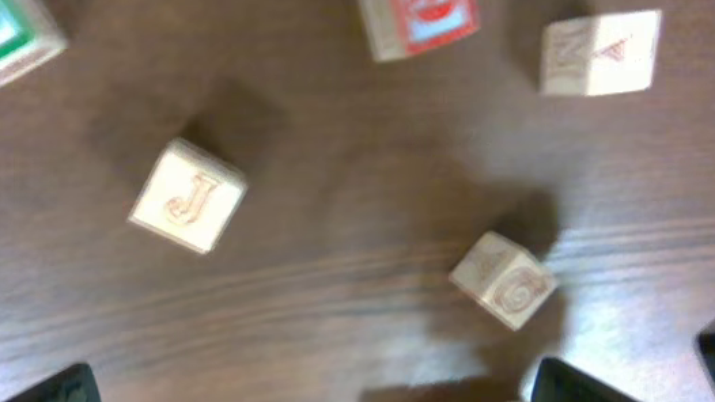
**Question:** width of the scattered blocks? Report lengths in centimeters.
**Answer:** 4.1 cm

